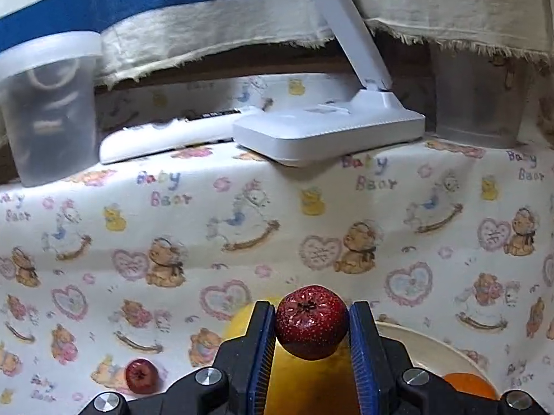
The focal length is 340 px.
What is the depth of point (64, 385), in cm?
19.7
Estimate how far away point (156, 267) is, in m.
0.217
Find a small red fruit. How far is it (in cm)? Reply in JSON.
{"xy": [312, 322], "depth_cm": 11.3}
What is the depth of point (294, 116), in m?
0.219
